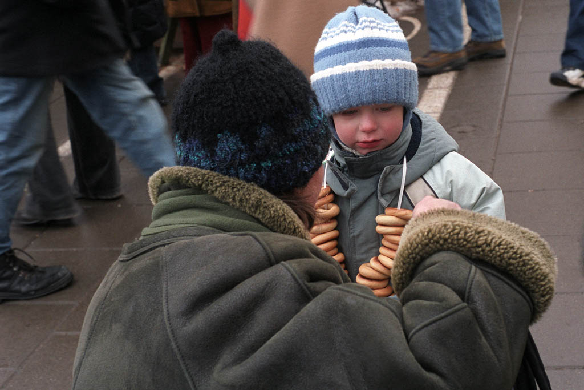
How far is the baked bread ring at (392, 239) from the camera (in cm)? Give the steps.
Edges: (382, 238), (399, 241)
True size: about 5.3 cm
Size in pixels = sqrt((399 - 382)^2 + (241 - 238)^2) = 17 px
Focal length: about 710 px
Depth = focal length * true size / size in pixels = 710 * 5.3 / 17 = 221.4 cm
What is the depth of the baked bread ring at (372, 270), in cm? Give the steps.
Edges: (358, 268), (390, 274)
True size: about 10.1 cm
Size in pixels = sqrt((390 - 358)^2 + (274 - 268)^2) = 33 px
Depth = focal length * true size / size in pixels = 710 * 10.1 / 33 = 217.3 cm
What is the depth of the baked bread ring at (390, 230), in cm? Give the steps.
Edges: (375, 229), (403, 230)
True size: about 8.5 cm
Size in pixels = sqrt((403 - 375)^2 + (230 - 229)^2) = 28 px
Depth = focal length * true size / size in pixels = 710 * 8.5 / 28 = 215.5 cm
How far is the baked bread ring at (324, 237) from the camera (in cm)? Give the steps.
Edges: (311, 238), (338, 235)
True size: about 9.1 cm
Size in pixels = sqrt((338 - 311)^2 + (238 - 235)^2) = 27 px
Depth = focal length * true size / size in pixels = 710 * 9.1 / 27 = 239.3 cm
